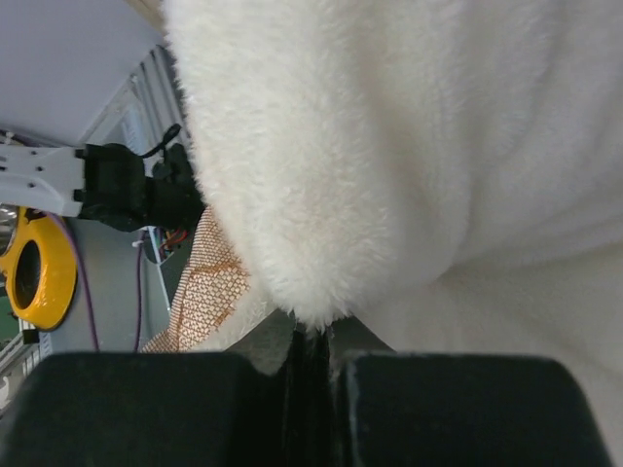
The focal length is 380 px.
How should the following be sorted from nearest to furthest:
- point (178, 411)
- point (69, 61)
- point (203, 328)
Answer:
point (178, 411) < point (203, 328) < point (69, 61)

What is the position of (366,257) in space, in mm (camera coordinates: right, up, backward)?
(14, -5, -106)

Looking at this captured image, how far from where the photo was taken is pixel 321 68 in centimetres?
10.5

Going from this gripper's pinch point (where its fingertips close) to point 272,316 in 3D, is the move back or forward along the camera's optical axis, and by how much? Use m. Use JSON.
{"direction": "back", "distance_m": 0.048}

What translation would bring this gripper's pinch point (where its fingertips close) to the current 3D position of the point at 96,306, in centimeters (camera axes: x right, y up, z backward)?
(-36.4, -9.7, -48.3)

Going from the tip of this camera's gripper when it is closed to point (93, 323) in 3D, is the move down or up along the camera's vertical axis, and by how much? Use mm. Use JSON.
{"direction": "down", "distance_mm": 123}

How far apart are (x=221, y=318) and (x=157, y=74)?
2.030 ft

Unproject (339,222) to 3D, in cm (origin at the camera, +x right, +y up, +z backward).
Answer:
(0.7, 0.4, -10.6)

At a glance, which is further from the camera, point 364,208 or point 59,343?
point 59,343

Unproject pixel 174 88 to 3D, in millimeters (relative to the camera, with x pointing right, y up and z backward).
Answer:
(-220, 235, -593)

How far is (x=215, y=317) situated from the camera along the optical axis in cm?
14.0

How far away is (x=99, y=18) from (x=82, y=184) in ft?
1.12

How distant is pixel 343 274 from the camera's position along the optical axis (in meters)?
0.10

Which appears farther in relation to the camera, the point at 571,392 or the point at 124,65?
the point at 124,65

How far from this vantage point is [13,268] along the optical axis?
2.411ft

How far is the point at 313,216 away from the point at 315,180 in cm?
1.0

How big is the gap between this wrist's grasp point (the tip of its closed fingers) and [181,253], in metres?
0.42

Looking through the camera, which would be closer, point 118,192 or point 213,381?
point 213,381

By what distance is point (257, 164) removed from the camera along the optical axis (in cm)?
11.4

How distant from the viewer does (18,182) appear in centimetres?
36.4

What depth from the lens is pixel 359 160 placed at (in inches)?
4.28

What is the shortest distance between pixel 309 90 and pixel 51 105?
744mm

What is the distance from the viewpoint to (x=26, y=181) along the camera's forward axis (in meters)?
0.37

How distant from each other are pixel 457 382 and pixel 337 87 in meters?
0.09

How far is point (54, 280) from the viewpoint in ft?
2.18

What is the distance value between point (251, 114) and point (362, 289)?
61 millimetres

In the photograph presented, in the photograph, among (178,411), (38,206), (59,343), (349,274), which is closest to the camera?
(178,411)
